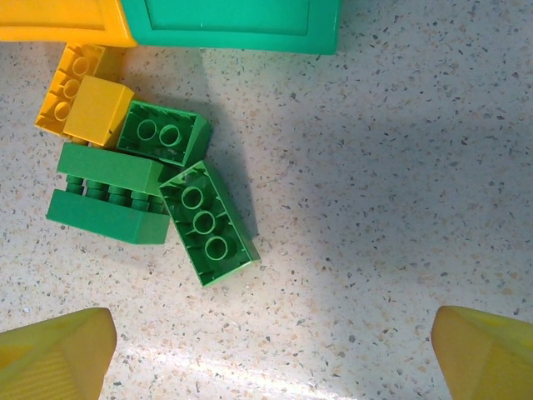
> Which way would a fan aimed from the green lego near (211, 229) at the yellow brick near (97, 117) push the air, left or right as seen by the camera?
Left
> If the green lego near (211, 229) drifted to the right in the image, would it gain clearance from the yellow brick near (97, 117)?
Yes
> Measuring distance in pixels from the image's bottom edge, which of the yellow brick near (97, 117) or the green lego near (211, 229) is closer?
The green lego
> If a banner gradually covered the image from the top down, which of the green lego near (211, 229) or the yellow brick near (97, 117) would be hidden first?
The yellow brick
